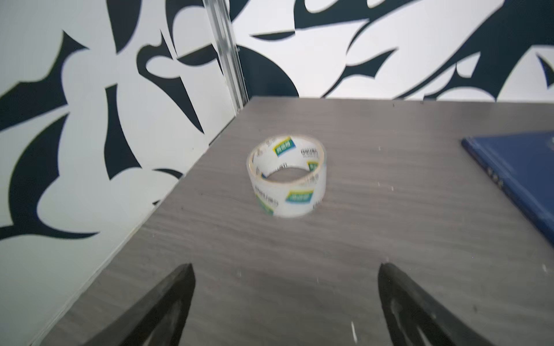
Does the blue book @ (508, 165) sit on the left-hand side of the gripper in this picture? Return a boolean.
false

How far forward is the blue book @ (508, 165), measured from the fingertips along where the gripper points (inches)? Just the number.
5.2

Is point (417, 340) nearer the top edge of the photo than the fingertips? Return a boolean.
false

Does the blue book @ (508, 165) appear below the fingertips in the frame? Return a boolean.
false

